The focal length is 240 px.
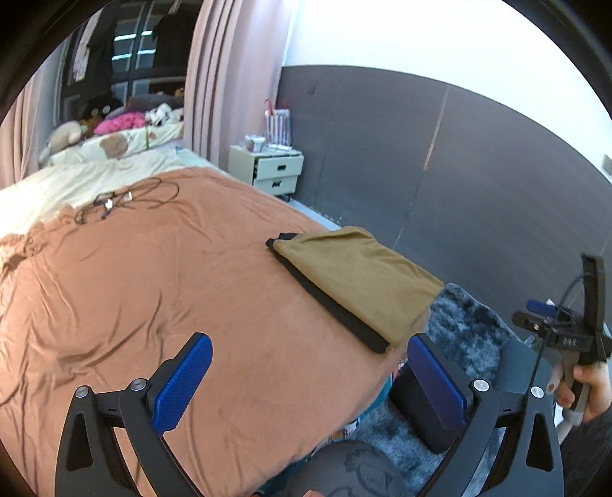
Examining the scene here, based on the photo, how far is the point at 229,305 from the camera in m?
0.409

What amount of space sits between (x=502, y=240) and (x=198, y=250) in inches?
51.39

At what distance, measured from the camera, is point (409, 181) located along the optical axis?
3.872ft

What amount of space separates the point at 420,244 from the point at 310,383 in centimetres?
118.4

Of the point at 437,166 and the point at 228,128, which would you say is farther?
the point at 228,128

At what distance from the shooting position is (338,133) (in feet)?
4.485

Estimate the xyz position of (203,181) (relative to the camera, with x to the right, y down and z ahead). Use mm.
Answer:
(-371, -296, 743)

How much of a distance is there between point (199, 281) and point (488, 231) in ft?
4.150

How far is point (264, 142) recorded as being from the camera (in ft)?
4.614

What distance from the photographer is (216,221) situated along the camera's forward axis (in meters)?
0.616

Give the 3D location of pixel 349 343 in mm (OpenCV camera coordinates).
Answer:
(70, 135, 388)

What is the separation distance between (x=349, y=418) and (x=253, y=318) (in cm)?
23.2

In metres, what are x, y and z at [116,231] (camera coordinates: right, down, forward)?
(-0.543, -0.097, 0.500)

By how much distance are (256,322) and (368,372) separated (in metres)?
0.208

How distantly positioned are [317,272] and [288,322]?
4.56 inches

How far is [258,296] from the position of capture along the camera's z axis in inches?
17.34

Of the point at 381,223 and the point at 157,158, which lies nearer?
the point at 157,158

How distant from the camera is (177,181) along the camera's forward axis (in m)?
0.735

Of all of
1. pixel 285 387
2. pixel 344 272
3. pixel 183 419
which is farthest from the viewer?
pixel 344 272

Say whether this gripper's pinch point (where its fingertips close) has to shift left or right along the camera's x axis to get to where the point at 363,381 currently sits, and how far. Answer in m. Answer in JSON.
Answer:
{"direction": "right", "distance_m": 0.089}

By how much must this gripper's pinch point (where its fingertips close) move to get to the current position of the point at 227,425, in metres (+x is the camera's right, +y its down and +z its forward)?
(-0.103, 0.172, 0.110)

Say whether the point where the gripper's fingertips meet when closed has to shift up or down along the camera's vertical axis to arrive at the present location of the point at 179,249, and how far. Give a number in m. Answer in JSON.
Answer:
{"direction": "up", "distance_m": 0.073}

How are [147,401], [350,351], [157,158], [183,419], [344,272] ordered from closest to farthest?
[147,401] < [183,419] < [350,351] < [344,272] < [157,158]

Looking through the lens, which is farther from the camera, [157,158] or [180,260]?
[157,158]

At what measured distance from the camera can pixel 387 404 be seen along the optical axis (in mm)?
675

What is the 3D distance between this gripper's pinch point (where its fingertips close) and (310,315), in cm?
29.9

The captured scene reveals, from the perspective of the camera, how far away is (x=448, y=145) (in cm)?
93.8
